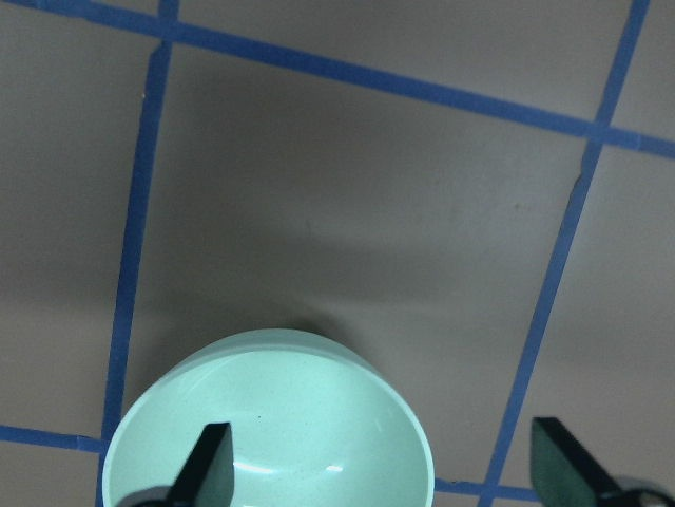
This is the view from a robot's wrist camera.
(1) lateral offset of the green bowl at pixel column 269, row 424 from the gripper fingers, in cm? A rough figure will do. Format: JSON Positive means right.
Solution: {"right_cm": -5}
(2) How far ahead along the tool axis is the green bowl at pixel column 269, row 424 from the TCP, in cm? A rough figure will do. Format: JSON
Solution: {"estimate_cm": 10}
